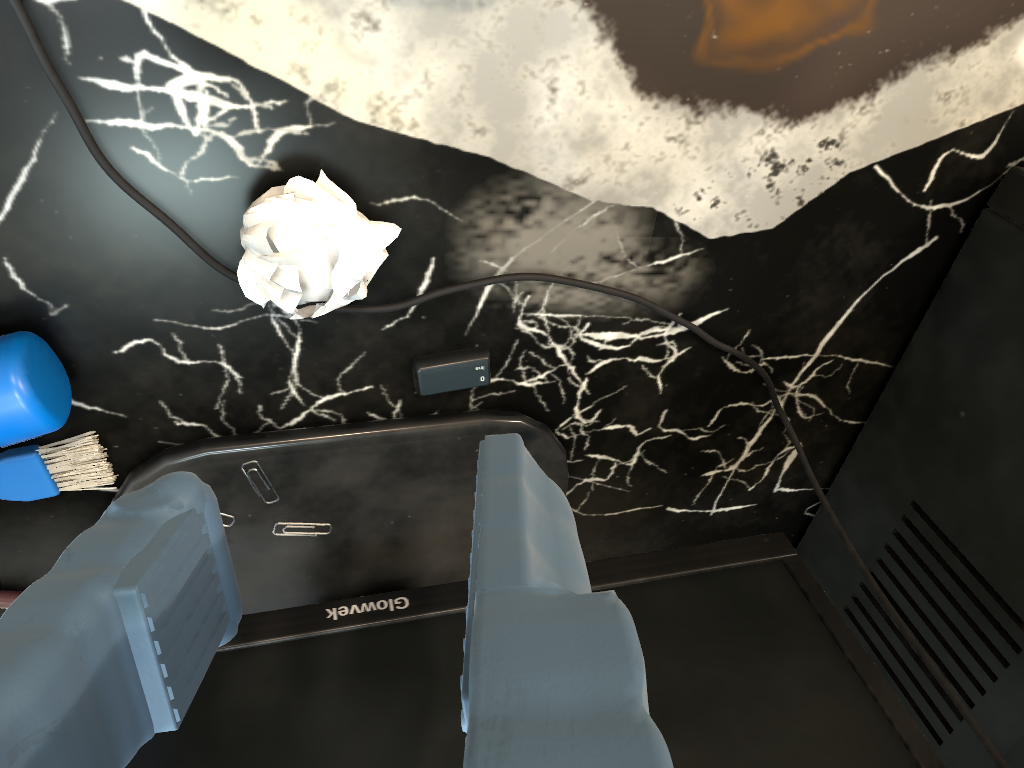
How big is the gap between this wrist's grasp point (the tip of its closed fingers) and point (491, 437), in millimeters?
19

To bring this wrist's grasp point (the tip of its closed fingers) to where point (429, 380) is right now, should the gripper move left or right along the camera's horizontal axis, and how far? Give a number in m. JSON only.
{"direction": "left", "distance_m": 0.032}

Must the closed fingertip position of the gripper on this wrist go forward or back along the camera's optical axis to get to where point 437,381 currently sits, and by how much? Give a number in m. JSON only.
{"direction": "forward", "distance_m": 0.190}

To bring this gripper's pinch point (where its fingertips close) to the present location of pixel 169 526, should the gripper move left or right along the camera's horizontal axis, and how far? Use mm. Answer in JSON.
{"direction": "left", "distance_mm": 63}

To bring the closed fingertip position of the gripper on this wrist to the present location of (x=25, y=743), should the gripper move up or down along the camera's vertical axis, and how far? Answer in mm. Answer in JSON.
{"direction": "down", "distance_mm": 22}

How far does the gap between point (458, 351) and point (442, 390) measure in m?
0.020

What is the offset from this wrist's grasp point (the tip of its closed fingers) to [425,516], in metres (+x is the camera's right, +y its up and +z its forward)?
(-0.039, -0.041, 0.238)

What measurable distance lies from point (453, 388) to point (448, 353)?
1.7cm

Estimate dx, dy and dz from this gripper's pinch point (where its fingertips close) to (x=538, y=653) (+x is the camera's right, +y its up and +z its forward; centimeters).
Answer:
(0.9, -0.5, -8.9)

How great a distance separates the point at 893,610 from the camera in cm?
39.9

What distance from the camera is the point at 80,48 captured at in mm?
272

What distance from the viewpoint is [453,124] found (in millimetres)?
320

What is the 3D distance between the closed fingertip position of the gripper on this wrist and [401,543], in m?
0.257

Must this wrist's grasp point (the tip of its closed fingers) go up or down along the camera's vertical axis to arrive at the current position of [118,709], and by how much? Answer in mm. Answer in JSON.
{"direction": "down", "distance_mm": 27}

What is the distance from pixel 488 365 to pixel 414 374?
0.114 ft

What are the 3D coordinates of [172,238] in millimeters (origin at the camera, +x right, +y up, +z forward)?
(-133, 57, 318)

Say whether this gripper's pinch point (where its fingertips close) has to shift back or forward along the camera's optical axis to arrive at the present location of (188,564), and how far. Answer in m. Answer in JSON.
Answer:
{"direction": "back", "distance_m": 0.028}

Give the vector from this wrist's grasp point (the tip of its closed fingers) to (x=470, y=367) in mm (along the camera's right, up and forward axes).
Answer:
(-13, 37, 191)

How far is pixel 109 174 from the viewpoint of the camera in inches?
11.62

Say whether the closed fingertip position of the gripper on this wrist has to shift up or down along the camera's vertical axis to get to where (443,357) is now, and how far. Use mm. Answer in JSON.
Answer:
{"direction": "up", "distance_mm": 41}
